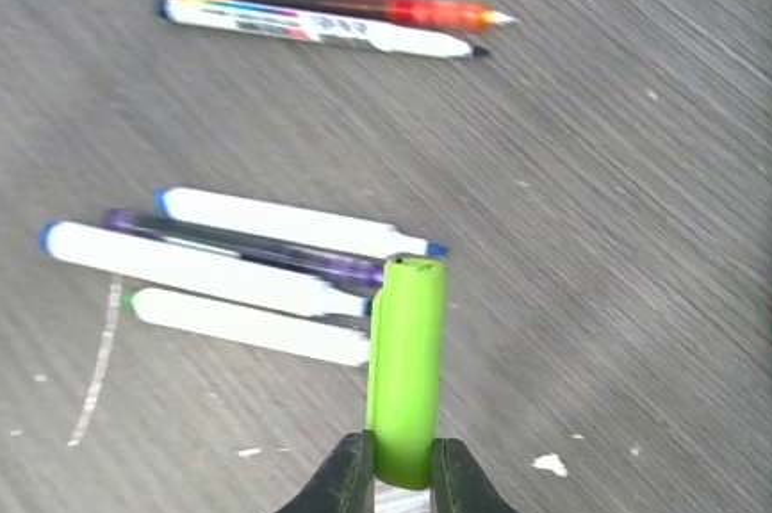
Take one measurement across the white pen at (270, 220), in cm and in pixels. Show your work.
True span ≈ 11.1 cm
Opposite edges: (157, 199), (446, 253)
Span in the image = √((446 − 157)² + (253 − 199)²) = 294 px
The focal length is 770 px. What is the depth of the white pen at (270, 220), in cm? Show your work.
Depth = focal length × true span ÷ span in the image = 770 × 11.1 ÷ 294 = 29.1 cm
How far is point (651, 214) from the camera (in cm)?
25.7
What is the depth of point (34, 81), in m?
0.318
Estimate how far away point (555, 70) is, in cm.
27.1
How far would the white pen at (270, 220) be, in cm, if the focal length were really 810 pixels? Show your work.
Depth = focal length × true span ÷ span in the image = 810 × 11.1 ÷ 294 = 30.6 cm
